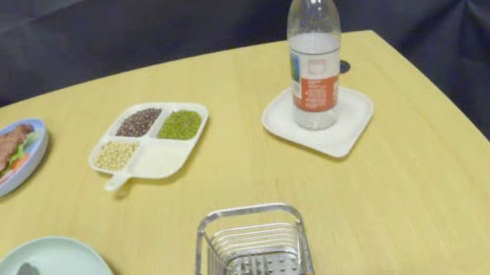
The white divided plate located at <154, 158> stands 0.015m high.
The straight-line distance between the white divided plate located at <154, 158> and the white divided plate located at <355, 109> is 0.277m.
